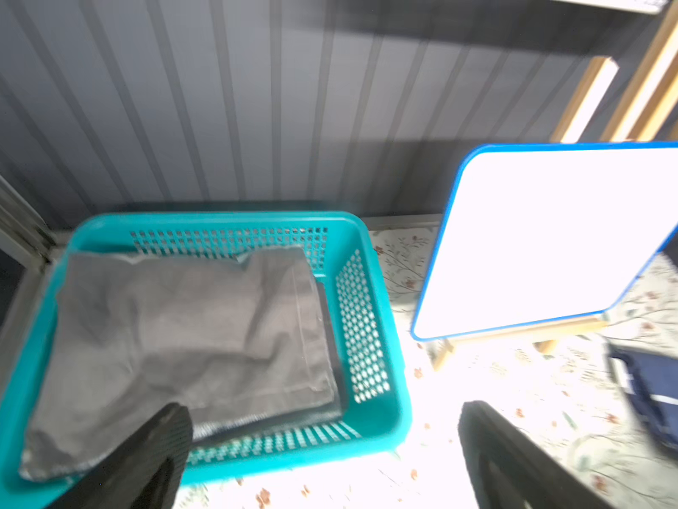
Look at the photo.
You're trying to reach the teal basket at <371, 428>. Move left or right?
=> Right, no doubt.
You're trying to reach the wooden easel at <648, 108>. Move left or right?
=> Right, no doubt.
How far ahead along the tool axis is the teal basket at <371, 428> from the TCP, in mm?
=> Close to 116mm.
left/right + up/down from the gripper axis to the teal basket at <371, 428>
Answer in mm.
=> You'd move 50mm to the right and 184mm down.
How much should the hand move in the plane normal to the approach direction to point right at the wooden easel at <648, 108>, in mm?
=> Shift 273mm to the right and 82mm up.
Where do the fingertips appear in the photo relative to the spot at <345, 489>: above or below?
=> The fingertips appear above the spot at <345, 489> in the photo.
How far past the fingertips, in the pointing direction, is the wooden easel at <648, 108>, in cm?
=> The wooden easel at <648, 108>: 19.9cm.
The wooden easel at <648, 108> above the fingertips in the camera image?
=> Yes.
